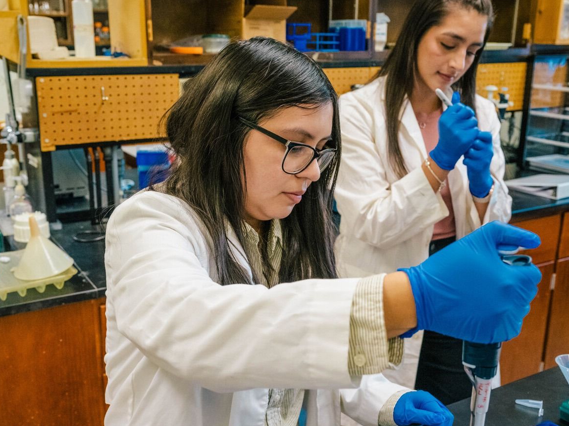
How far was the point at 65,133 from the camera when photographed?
200 cm

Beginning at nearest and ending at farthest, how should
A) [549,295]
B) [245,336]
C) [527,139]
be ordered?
[245,336] → [549,295] → [527,139]

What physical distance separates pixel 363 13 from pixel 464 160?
123 cm

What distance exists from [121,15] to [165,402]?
5.60 ft

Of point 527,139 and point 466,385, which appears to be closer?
point 466,385

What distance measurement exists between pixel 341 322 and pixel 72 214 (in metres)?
1.79

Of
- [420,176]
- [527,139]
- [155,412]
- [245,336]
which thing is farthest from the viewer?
[527,139]

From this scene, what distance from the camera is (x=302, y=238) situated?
1.16 meters

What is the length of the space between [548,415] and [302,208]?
0.58 meters

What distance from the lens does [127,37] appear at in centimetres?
217

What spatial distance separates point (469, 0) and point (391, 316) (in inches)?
51.2

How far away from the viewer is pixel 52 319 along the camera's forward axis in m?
1.67

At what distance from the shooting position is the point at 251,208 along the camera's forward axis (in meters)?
1.02

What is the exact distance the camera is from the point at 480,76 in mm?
2909

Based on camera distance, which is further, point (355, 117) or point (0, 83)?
point (0, 83)

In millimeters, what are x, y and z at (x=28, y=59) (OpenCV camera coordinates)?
(-820, -492, 1926)

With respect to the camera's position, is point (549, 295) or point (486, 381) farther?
point (549, 295)

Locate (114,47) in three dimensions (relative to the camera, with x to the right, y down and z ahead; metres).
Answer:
(-0.64, -0.62, 2.27)

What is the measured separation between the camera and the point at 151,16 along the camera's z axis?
2279 millimetres

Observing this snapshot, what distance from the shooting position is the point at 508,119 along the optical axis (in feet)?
10.7

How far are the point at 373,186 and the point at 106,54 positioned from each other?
4.12 ft

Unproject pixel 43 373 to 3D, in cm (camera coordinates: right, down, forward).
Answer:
(-68, 45, 169)

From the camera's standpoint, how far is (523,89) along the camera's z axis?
3113mm
